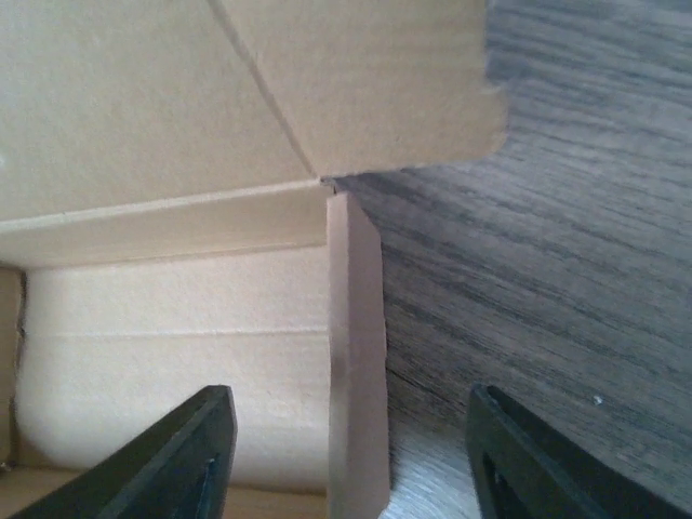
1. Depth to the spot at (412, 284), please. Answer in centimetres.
The camera is 15 centimetres from the spot at (412, 284).
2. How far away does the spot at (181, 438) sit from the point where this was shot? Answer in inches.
About 3 inches.
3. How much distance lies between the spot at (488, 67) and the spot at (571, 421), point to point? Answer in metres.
Roughly 0.12 metres.
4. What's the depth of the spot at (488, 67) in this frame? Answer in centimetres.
The spot at (488, 67) sits about 15 centimetres away.
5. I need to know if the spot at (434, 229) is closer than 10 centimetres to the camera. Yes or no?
no
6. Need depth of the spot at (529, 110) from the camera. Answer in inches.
About 6 inches.
